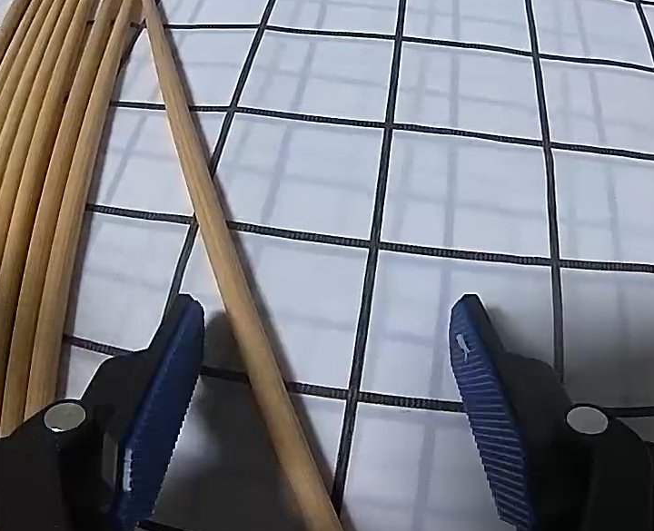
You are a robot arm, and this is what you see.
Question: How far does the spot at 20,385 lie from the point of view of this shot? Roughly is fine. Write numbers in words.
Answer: twelve centimetres

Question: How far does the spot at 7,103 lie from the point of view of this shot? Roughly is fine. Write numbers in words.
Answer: seventeen centimetres

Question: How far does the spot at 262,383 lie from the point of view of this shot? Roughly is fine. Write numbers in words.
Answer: twelve centimetres

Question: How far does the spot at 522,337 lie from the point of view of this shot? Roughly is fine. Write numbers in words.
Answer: thirteen centimetres

